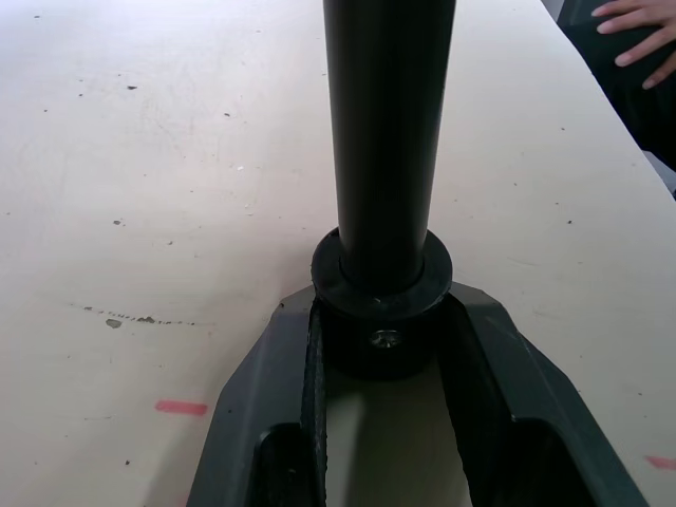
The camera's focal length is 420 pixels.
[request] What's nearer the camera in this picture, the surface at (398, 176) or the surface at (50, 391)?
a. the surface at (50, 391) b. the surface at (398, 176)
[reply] b
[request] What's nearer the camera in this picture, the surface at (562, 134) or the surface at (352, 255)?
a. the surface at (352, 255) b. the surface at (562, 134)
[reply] a
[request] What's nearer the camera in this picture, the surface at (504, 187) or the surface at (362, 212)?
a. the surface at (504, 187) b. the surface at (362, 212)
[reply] b
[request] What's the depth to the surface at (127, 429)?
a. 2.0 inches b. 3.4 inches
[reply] b
